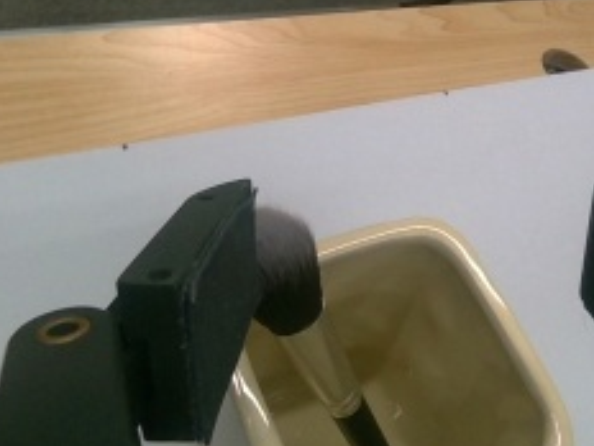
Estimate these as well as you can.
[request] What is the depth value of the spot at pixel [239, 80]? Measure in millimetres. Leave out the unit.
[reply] 354
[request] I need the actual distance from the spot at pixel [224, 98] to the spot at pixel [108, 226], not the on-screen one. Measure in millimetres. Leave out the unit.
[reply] 118
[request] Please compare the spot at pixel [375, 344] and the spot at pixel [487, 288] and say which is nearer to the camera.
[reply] spot at pixel [487, 288]
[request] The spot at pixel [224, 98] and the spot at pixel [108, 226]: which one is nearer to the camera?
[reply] spot at pixel [108, 226]
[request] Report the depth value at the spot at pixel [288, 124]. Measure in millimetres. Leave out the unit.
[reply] 317
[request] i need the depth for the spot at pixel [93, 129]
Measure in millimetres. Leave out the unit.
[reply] 315
